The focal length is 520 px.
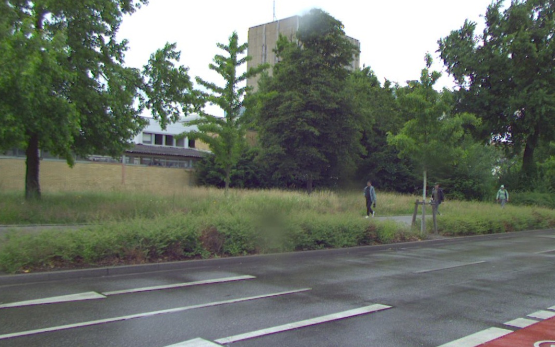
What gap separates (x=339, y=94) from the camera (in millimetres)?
28639

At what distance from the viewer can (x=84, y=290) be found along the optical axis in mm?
9251

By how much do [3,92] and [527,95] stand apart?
38.6m

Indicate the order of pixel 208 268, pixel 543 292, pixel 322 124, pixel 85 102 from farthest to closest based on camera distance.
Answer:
pixel 322 124 > pixel 85 102 > pixel 208 268 > pixel 543 292

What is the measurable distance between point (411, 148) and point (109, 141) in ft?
35.4

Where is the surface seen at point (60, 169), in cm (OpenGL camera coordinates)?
(-1220, 23, -2921)

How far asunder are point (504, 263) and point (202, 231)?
22.0 ft

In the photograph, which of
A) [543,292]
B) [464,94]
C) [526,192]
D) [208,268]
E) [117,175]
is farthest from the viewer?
[464,94]

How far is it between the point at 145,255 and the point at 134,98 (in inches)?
533

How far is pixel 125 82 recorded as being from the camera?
21415 mm

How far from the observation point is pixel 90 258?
9.47 meters

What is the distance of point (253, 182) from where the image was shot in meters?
36.7

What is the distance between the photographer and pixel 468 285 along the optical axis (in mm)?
8672

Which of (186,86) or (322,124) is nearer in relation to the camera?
(186,86)

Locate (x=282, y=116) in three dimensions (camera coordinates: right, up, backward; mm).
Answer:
(257, 2980, -28694)

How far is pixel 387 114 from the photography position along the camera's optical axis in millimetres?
39600

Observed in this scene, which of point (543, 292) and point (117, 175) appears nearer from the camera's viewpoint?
point (543, 292)

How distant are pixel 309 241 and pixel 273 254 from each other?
1.54 metres

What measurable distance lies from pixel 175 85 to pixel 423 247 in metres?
12.5

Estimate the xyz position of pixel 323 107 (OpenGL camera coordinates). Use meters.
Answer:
(2.52, 3.44, -28.50)

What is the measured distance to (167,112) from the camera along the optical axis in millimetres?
22684

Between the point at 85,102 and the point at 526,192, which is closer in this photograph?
the point at 85,102

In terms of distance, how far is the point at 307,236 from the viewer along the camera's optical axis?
1278 cm
